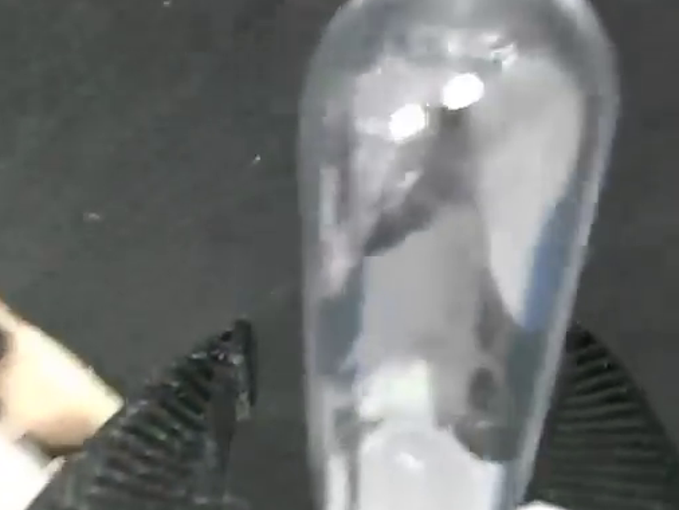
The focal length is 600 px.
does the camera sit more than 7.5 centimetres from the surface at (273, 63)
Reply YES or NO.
YES
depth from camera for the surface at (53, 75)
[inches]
5.4 inches
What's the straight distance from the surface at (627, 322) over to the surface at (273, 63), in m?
0.100 metres
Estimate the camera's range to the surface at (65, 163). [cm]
14.6 centimetres
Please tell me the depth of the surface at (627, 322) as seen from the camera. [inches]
5.6 inches
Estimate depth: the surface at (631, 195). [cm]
12.9 centimetres
